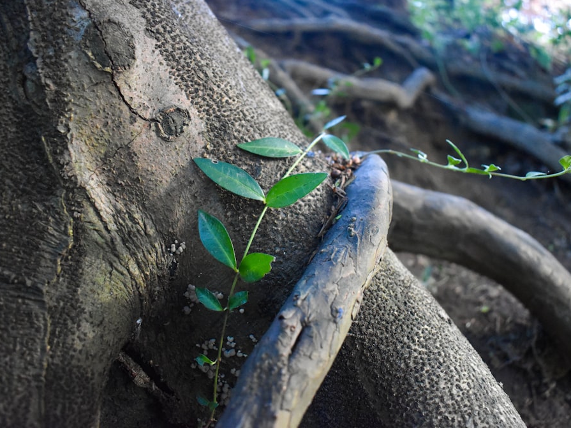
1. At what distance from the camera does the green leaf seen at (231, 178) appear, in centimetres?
44.4 cm
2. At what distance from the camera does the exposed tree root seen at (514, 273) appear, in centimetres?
73.7 cm
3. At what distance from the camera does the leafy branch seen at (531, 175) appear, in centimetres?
49.7 cm
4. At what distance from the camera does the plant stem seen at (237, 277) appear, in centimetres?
42.5 cm
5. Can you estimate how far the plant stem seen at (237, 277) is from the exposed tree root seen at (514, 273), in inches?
16.8 in
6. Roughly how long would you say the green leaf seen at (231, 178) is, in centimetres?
5.8 cm
